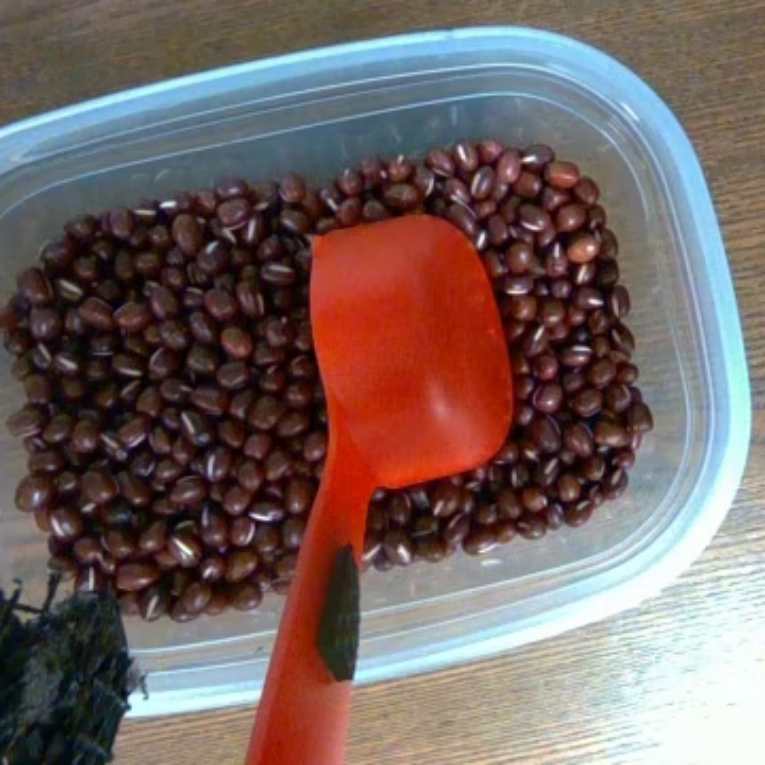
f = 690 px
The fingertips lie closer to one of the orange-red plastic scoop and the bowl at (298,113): the orange-red plastic scoop.
